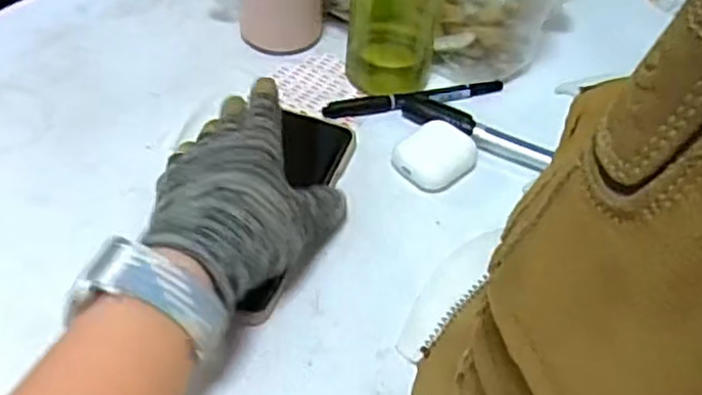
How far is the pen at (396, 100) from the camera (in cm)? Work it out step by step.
Edges: (321, 111), (503, 88)
Actual size across the line of sight ≈ 13.4 cm
Apparent size = √((503 − 321)² + (111 − 88)²) = 183 px
Focal length ≈ 740 px
Depth = focal length × actual size / apparent size = 740 × 13.4 / 183 = 54.2 cm
